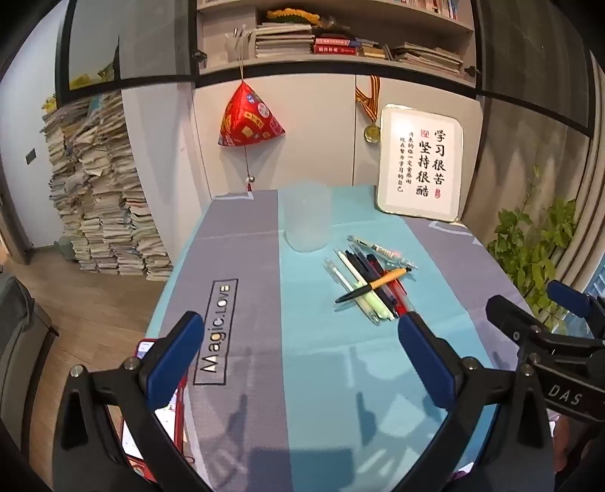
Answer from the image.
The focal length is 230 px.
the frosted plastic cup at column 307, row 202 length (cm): 11
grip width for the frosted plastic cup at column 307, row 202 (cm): 7
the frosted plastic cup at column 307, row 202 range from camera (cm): 32
